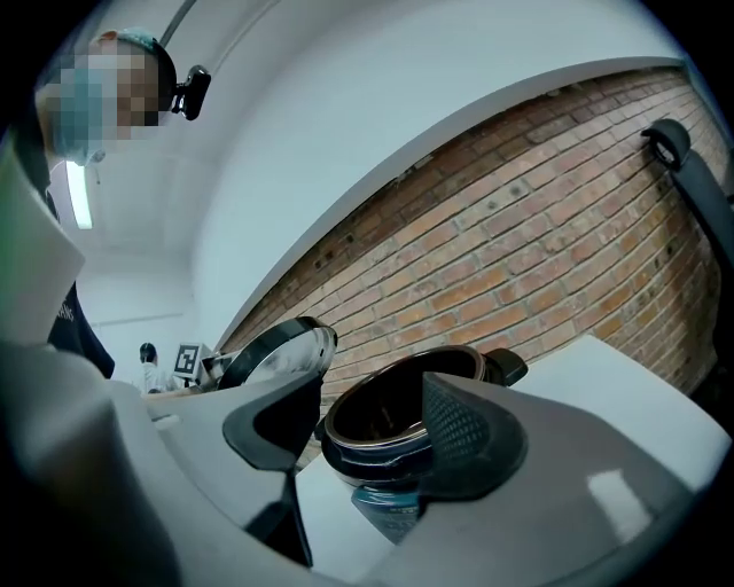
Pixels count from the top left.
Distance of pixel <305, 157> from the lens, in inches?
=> 21.1
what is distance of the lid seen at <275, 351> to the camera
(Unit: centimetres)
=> 18.3
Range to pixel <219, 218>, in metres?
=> 1.035
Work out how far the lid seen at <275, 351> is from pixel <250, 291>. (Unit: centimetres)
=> 77.8
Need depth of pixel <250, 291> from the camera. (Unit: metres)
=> 0.782
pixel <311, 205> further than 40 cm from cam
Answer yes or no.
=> Yes.
